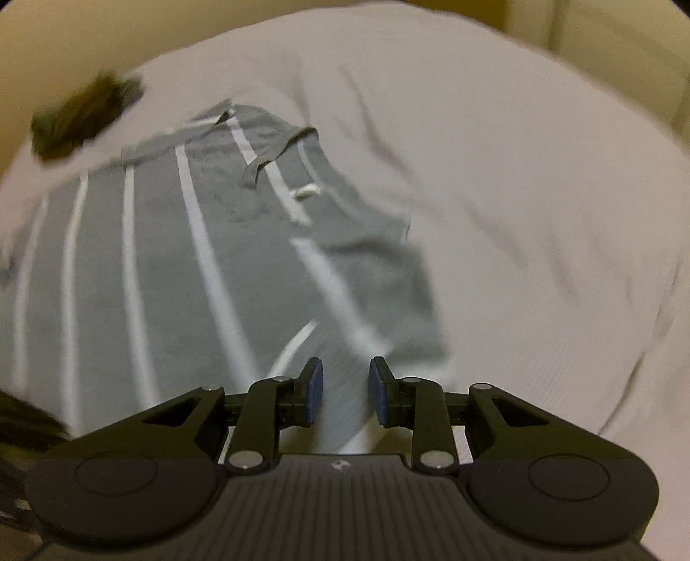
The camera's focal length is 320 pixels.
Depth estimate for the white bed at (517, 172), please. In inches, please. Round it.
9 inches
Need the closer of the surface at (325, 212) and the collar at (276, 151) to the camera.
the surface at (325, 212)
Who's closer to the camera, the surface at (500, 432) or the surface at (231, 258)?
the surface at (500, 432)
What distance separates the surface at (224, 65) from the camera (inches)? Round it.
15 inches
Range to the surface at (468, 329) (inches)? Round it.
6 inches
